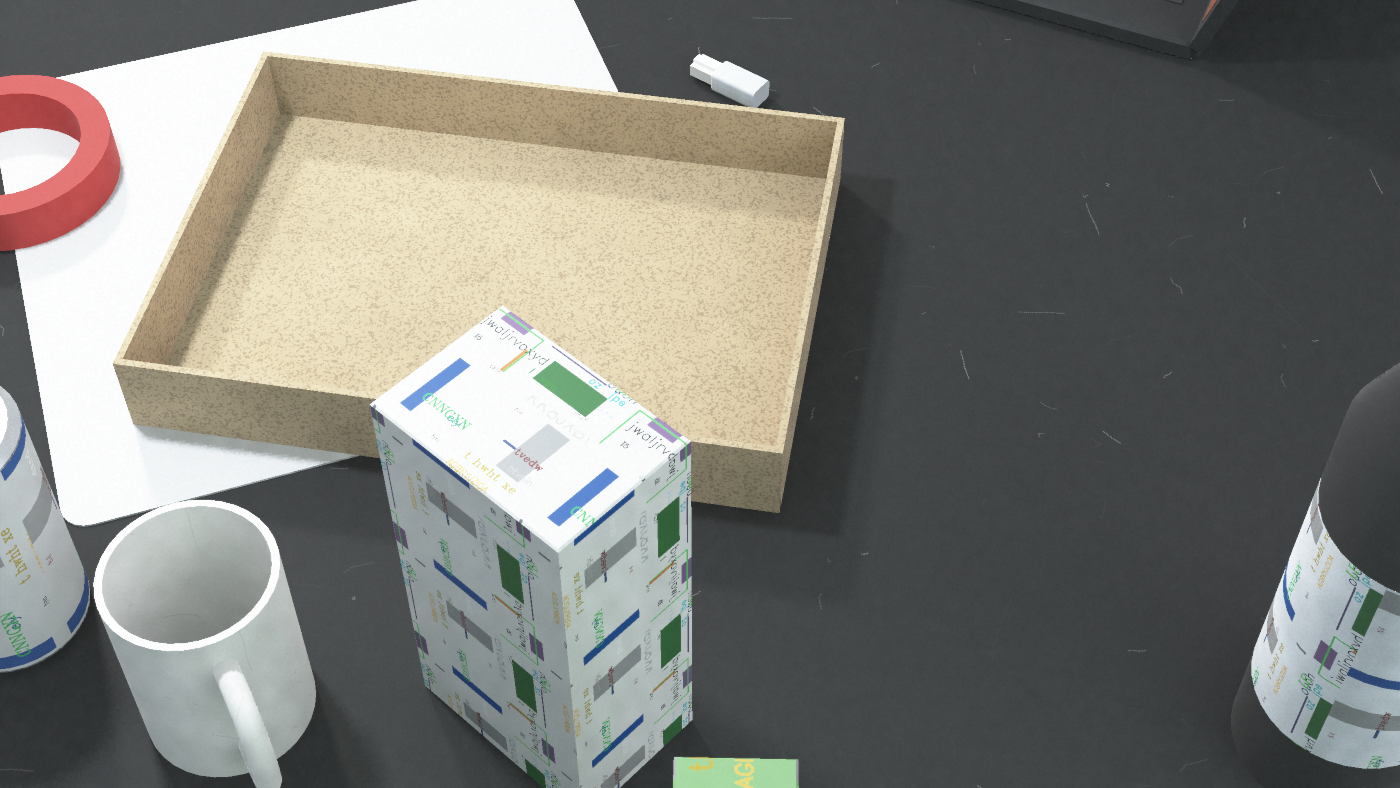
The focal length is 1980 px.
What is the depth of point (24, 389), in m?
0.926
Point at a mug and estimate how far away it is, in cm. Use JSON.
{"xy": [198, 597], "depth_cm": 81.0}
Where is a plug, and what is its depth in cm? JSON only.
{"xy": [731, 80], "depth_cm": 104.9}
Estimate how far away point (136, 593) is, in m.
0.780
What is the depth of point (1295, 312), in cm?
95.8
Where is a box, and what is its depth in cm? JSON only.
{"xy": [543, 552], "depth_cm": 65.1}
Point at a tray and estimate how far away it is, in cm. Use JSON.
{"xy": [474, 220], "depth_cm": 99.3}
